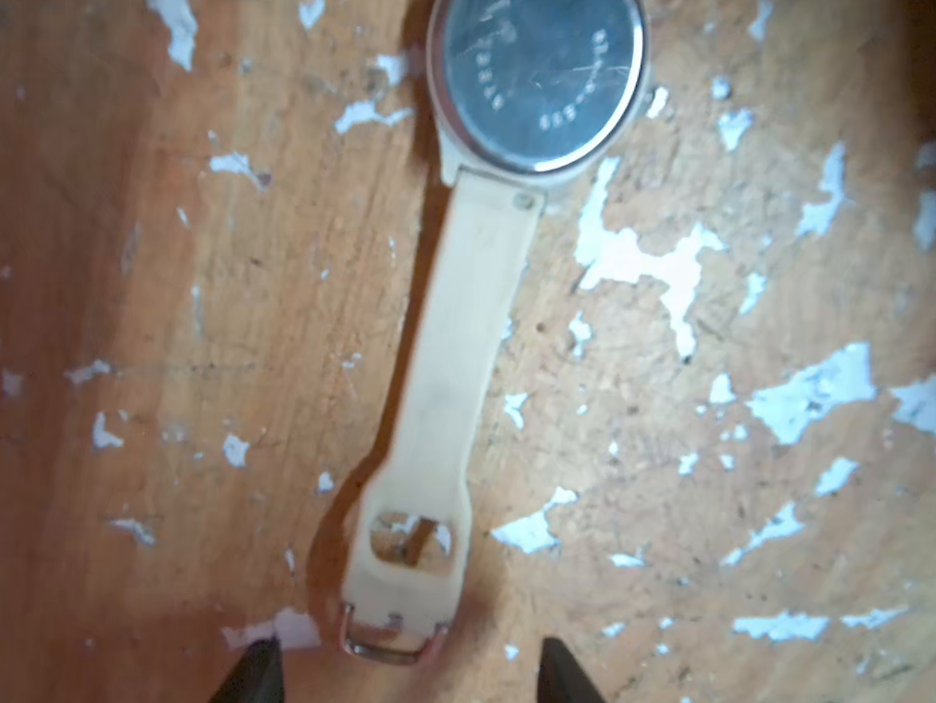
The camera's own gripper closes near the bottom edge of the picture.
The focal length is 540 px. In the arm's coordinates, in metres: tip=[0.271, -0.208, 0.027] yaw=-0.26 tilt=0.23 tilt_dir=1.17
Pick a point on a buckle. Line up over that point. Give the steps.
Buckle: at (391, 653)
Spot straight below the gripper: (405, 620)
Error right in the image ≈ -0.003 m
Error up in the image ≈ -0.008 m
Image right, in the arm's axes = (cos(yaw), sin(yaw)) = (cos(-0.26), sin(-0.26)) = (0.966, -0.257)
Image up, in the arm's axes = (-sin(yaw), cos(yaw)) = (0.257, 0.966)
Move = error right * image right + error up * image up = -0.003 * (0.966, -0.257) + (-0.008) * (0.257, 0.966) = (-0.005, -0.007) m
Goal = tip + move = (0.271, -0.208) + (-0.005, -0.007) = (0.266, -0.215) m
Distance to move = sqrt((-0.005)^2 + (-0.007)^2) = 0.009 m
Lined up to begin with (within 0.02 m)? 0.009 < 0.02, so yes
